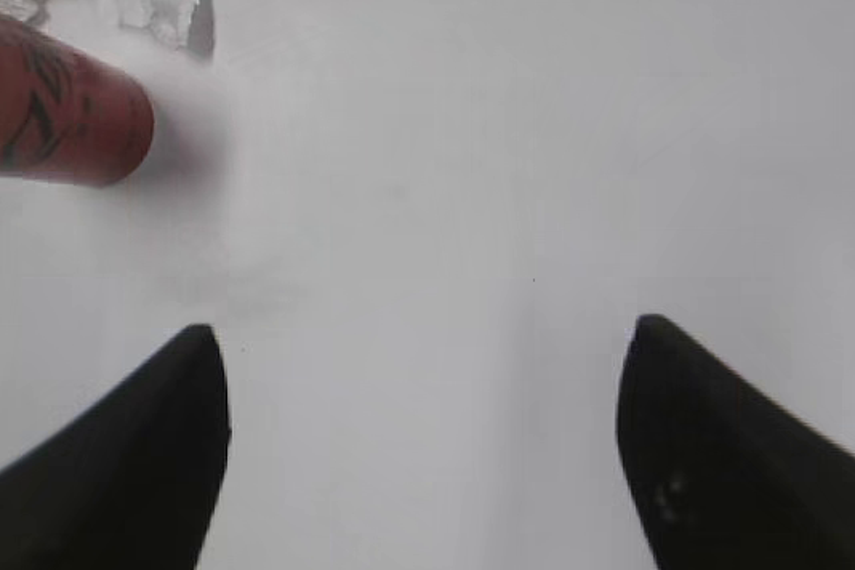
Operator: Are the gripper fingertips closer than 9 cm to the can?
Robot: No
